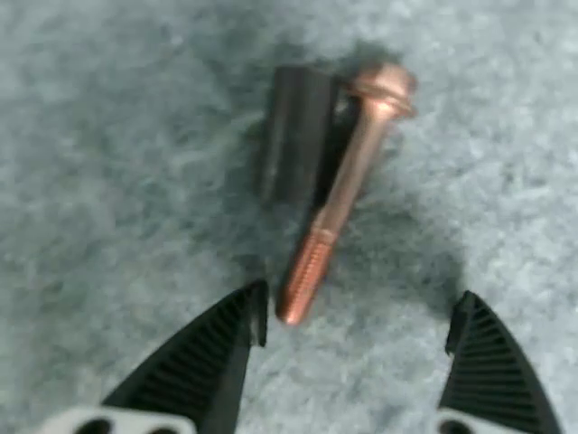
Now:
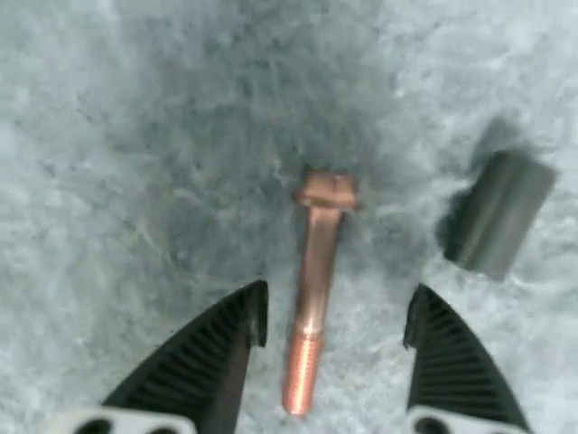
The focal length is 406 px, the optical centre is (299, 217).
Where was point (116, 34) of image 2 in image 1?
out of view
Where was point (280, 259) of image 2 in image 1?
[116, 241]
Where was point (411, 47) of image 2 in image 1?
out of view
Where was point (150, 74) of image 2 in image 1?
out of view
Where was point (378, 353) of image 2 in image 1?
hidden
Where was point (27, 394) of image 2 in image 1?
out of view
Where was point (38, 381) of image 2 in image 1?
out of view
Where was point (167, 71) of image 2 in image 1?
out of view
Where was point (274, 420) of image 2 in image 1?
hidden
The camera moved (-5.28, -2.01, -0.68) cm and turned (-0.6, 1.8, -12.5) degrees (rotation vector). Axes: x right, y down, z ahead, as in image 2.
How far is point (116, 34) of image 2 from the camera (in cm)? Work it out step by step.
In image 1: out of view, so can't triangulate
Estimated depth ≈ 12.3 cm
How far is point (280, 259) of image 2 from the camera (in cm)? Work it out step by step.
In image 1: (116, 241)
Lens distortion: small
Corrected for the turn = (116, 241) rotated by (0.6, -1.8, 12.5) degrees = (100, 195)
Parallax in x = 100 − 280 = -180 px
Pixels from centre = 100 − 299 = -199 px
Depth = (focal length × move right − pixels from centre × move ahead) ÷ parallax = (406 × (-5.28) − (-199) × (-0.68)) ÷ (-180) = (-2143.68 − 135.32) ÷ (-180) = -2279 ÷ (-180) = 12.7 cm
